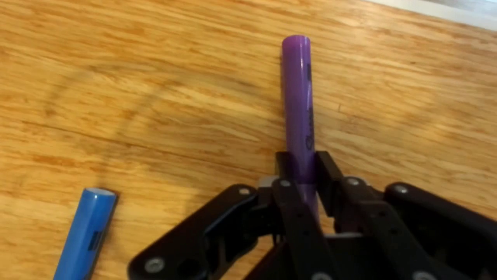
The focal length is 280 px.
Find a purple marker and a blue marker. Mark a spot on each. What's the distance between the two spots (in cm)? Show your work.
Purple marker: pixel (298, 105), depth ≈ 17.3 cm
Blue marker: pixel (84, 237), depth ≈ 16.3 cm
Gap across the image ≈ 14.6 cm
Depth gap = 17.3 - 16.3 = 1.0 cm
Distance = sqrt(gap across the image^2 + depth gap^2) = sqrt(14.6^2 + 1.0^2) = 14.6 cm
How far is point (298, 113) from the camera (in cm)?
17.2
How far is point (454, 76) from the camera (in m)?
0.20
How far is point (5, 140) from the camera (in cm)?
18.3
